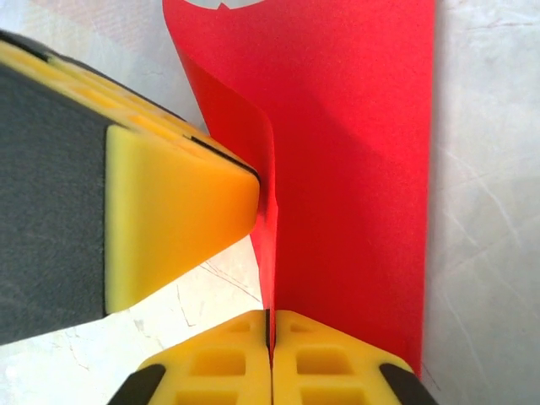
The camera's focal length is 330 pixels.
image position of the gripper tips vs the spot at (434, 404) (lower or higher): Higher.
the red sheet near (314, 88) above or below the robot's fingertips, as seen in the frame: Above.
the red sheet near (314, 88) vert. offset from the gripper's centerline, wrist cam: Up 0.060 metres.
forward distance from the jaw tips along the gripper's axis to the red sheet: 0.031 metres.
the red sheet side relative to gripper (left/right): Right.
